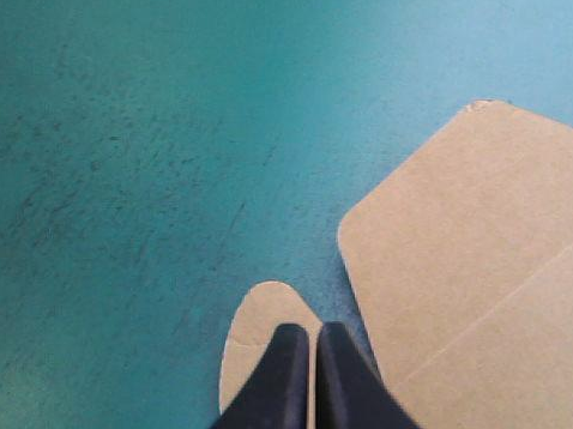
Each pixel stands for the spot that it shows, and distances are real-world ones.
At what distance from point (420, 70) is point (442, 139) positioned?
2.46 inches

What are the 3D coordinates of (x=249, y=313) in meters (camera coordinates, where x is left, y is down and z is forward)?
(0.023, 0.063, 0.380)

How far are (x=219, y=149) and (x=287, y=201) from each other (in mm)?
66

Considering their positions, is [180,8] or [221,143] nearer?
[221,143]

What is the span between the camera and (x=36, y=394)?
0.378m

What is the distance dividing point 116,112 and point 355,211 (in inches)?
7.79

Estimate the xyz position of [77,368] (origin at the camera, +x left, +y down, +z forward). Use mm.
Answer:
(132, 97, 381)

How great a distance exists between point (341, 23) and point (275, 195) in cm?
15.1

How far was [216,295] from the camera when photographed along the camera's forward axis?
389 millimetres

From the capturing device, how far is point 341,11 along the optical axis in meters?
0.460

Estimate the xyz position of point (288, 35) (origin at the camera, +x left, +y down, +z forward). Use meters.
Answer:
(-0.001, -0.139, 0.458)

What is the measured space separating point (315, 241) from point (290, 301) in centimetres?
4.4

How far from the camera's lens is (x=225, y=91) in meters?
0.447

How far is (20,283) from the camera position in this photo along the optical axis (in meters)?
0.408

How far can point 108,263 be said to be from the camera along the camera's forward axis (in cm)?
40.6

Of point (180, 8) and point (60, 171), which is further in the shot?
point (180, 8)

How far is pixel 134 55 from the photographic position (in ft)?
1.542

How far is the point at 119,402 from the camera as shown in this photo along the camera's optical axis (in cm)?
36.9

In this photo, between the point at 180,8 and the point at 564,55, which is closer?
the point at 564,55

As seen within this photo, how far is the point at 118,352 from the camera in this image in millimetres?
381

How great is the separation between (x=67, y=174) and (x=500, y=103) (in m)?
0.311
